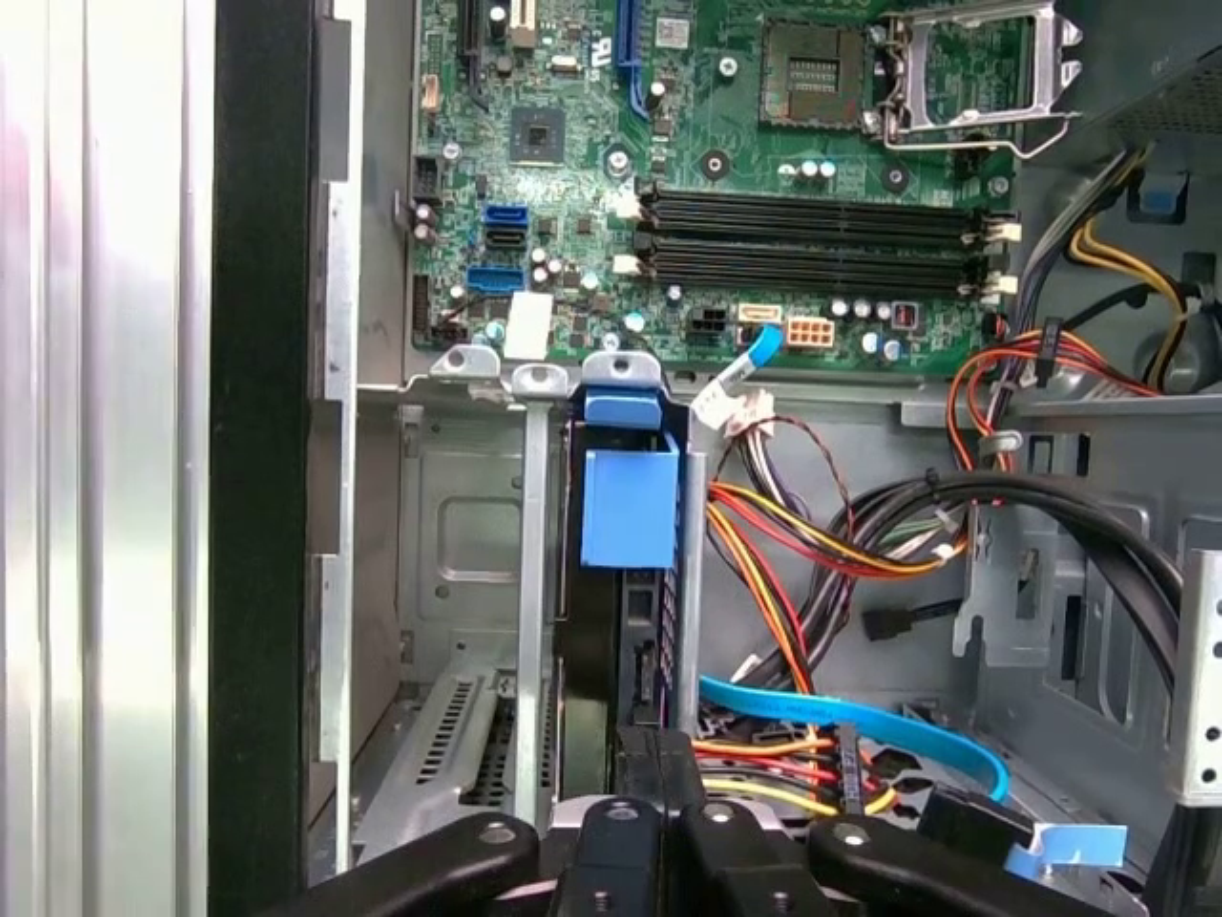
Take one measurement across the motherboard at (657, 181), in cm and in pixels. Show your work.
True size ≈ 24.0 cm
Edge pixels: (413, 176), (1008, 190)
Size in the image = √((1008 - 413)² + (190 - 176)²) = 595 px
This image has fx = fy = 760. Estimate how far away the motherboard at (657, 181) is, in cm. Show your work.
Depth = focal length × true size / size in the image = 760 × 24.0 / 595 = 30.7 cm
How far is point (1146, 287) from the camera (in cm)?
32.2
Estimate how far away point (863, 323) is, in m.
0.31
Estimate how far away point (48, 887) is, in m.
0.15
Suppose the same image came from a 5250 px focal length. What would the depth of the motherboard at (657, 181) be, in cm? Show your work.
Depth = focal length × true size / size in the image = 5250 × 24.0 / 595 = 211.8 cm
